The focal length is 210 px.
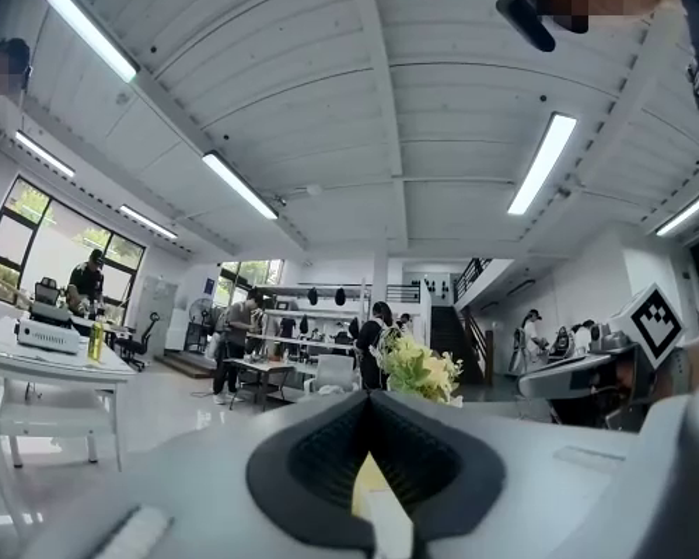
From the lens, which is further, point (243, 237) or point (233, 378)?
point (243, 237)

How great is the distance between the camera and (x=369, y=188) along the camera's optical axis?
2.63 metres

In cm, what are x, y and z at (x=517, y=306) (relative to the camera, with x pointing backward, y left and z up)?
(-446.8, -432.6, -66.0)

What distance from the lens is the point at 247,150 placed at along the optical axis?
7.028 feet

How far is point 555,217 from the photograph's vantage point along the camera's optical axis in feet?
6.68

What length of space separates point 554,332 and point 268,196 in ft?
19.77

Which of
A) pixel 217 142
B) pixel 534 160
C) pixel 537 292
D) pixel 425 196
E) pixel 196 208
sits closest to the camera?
pixel 534 160

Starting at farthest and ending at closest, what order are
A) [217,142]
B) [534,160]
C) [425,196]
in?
[425,196], [217,142], [534,160]

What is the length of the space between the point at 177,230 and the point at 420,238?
4.92m

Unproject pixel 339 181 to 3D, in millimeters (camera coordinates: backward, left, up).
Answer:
(-2564, 136, 1247)

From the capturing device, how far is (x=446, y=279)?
4.89 m

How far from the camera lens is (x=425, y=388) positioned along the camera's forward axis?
35.6cm

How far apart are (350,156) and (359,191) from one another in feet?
1.91

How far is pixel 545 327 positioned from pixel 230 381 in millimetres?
6285

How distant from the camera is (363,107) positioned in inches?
62.53

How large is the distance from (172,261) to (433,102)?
18.905ft

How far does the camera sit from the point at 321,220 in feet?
11.43

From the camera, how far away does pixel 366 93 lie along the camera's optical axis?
4.787ft

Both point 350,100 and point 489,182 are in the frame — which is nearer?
point 350,100

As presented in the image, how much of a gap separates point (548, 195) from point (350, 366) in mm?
3403

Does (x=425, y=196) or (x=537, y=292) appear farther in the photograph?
(x=537, y=292)

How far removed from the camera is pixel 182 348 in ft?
14.37

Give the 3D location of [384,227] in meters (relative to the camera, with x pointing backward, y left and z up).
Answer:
(-3.462, -0.579, 0.877)
